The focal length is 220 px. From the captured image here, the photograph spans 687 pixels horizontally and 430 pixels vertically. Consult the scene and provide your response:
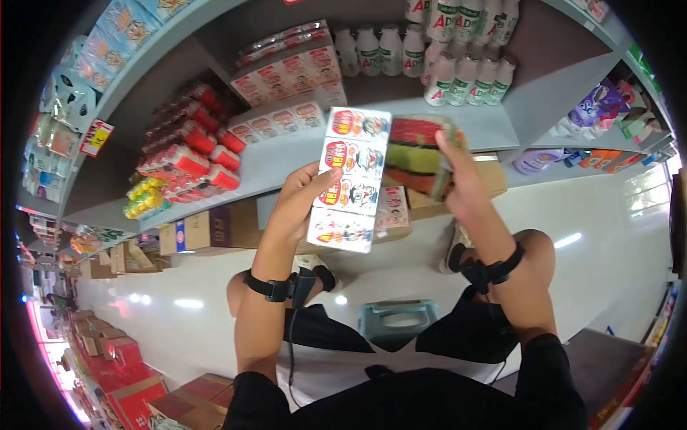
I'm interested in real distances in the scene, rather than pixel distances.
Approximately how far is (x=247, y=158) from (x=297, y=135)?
0.441 feet

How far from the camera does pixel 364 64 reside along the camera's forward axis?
1.334 feet

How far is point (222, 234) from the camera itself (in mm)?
639

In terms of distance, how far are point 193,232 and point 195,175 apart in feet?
1.10

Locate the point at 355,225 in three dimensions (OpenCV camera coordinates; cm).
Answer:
(0.4, 0.2, 29.5)

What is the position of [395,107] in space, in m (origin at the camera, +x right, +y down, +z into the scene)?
(0.091, -0.247, 0.415)

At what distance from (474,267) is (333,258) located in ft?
2.19

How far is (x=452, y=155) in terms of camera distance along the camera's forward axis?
27.2cm

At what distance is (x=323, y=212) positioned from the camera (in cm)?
29.9

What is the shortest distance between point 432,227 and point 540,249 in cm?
56.4

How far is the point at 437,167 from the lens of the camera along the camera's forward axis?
1.016ft

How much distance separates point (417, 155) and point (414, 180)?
4.6 centimetres

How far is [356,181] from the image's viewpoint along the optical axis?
29.3 cm

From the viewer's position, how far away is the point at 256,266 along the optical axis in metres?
0.31

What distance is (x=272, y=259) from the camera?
0.30 m

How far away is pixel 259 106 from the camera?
14.90 inches

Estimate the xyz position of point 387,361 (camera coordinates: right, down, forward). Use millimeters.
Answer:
(73, 288, 394)

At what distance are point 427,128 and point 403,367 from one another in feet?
1.40
